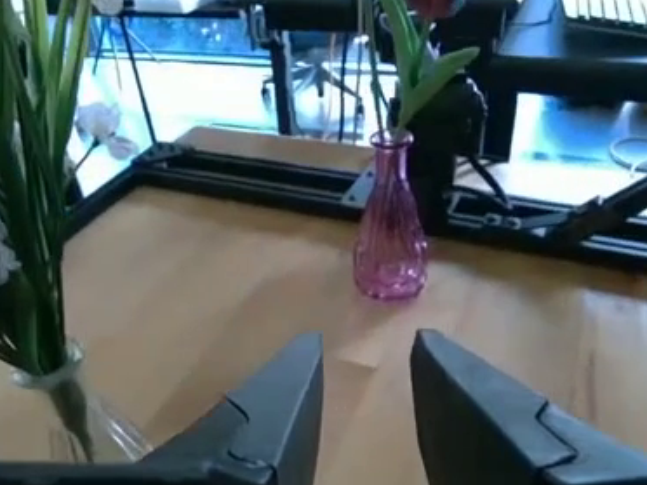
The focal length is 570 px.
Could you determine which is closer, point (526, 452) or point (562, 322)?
point (526, 452)

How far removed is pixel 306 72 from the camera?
2.87 m

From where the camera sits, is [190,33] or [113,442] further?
[190,33]

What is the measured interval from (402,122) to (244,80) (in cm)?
314.7

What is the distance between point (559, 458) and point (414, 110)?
0.44 meters

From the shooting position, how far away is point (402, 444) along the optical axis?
15.27 inches

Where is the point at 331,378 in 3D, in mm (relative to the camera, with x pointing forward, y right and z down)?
(442, 6, 107)

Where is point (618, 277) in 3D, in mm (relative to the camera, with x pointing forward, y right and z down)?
(521, 272, 32)

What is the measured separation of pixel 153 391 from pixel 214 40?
10.882 ft

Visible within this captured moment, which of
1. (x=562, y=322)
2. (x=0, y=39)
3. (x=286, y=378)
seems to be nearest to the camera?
(x=286, y=378)

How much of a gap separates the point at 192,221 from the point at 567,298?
0.40m

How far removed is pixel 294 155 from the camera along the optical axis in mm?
752

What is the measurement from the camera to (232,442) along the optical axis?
65 millimetres

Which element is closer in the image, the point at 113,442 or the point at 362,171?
the point at 113,442

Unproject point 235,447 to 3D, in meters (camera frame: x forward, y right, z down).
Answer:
(0.063, -0.010, 0.023)

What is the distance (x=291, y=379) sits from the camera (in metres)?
0.08

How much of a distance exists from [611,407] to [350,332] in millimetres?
205

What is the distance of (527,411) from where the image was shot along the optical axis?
0.232 feet

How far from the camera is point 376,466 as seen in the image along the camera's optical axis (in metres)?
0.38

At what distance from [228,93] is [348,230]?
2.88 metres

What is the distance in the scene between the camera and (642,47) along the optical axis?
32.08 inches

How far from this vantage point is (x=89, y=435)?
293 millimetres

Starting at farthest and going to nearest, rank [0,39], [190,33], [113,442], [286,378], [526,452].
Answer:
1. [190,33]
2. [113,442]
3. [0,39]
4. [286,378]
5. [526,452]
